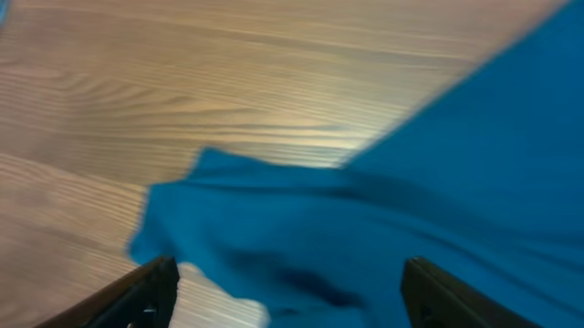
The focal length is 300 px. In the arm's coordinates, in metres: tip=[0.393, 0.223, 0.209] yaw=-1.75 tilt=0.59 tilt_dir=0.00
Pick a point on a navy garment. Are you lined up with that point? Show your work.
Navy garment: pixel (459, 195)
Spot straight below the gripper: (314, 228)
Offset right in the picture ≈ 0.146 m
Offset up in the picture ≈ 0.035 m
Picture right, in the arm's axes = (cos(yaw), sin(yaw)) = (cos(-1.75), sin(-1.75)) = (-0.178, -0.984)
Picture up, in the arm's axes = (-sin(yaw), cos(yaw)) = (0.984, -0.178)
Move = offset right × picture right + offset up × picture up = 0.146 × (-0.178, -0.984) + 0.035 × (0.984, -0.178) = (0.008, -0.150) m
Goal = tip + move = (0.393, 0.223) + (0.008, -0.150) = (0.401, 0.073) m
Distance to move = √(0.008² + (-0.150)²) = 0.150 m
Lined up (within 0.02 m)? 0.150 ≥ 0.02, so no
